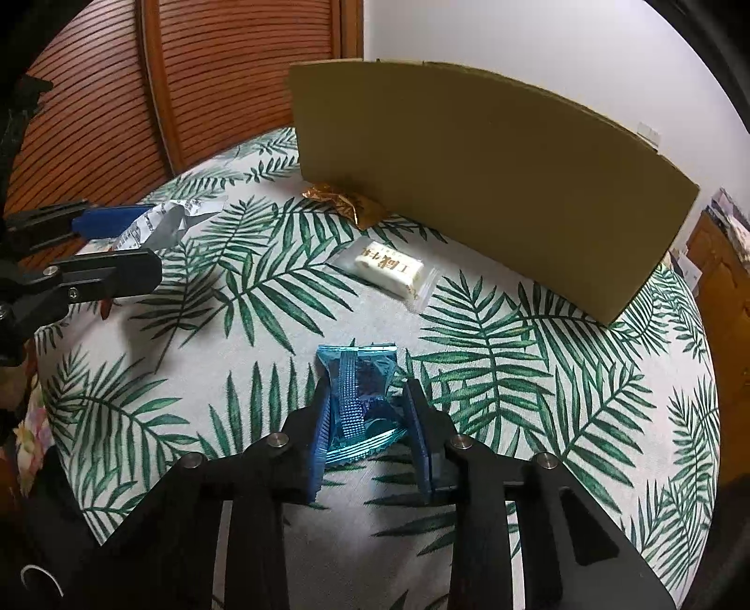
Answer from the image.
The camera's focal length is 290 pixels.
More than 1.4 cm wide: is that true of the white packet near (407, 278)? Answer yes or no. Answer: yes
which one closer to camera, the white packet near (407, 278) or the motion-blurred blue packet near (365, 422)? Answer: motion-blurred blue packet
